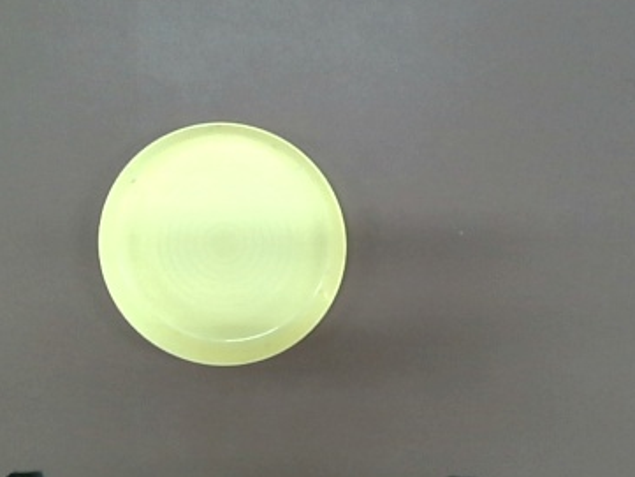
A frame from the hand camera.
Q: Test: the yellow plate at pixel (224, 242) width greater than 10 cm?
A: yes
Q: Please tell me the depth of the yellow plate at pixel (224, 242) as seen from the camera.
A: 52.3 cm
